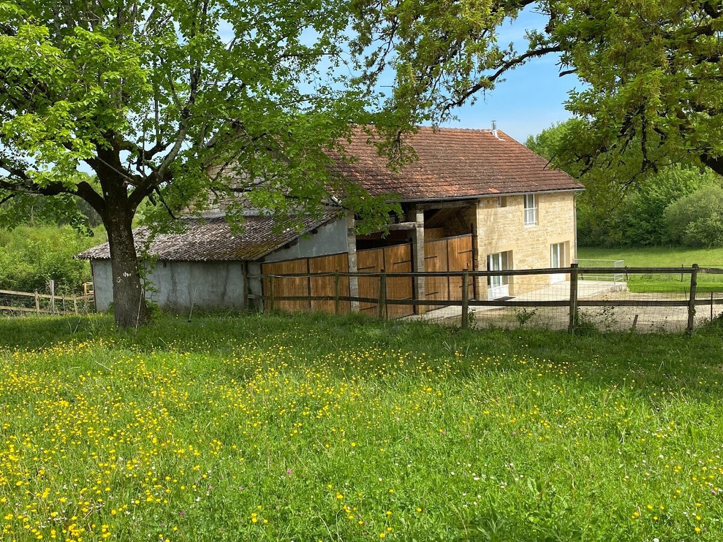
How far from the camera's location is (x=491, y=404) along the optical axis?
6.81 m

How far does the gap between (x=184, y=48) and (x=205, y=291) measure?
896 cm

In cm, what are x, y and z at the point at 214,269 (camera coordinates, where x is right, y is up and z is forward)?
(-458, 5, 1861)

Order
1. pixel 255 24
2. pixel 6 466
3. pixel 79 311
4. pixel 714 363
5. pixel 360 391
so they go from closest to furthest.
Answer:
pixel 6 466 < pixel 360 391 < pixel 714 363 < pixel 255 24 < pixel 79 311

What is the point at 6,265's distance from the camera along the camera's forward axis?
126ft

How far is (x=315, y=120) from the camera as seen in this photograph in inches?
496

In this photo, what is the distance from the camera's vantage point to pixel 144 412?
6891 millimetres

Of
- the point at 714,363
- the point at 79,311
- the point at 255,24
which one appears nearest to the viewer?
the point at 714,363

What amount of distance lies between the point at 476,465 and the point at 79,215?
1340cm

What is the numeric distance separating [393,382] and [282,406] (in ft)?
5.36

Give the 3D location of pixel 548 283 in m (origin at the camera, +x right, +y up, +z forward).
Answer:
(8.89, -0.62, 28.41)

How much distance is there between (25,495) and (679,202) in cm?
5948

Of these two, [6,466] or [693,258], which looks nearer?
[6,466]

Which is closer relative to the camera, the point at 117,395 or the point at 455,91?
the point at 117,395

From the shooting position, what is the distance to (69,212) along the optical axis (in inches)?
587

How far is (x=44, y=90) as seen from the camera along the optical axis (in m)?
12.0

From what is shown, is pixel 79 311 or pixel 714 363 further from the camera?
pixel 79 311

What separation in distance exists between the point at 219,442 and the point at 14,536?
1.89 meters

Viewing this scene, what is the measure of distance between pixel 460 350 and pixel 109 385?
541 cm

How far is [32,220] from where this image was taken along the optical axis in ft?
180

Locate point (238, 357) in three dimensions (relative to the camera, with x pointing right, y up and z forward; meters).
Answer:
(-2.00, -1.41, 9.75)

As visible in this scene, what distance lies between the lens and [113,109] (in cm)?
1083

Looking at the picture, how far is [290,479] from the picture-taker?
16.5ft
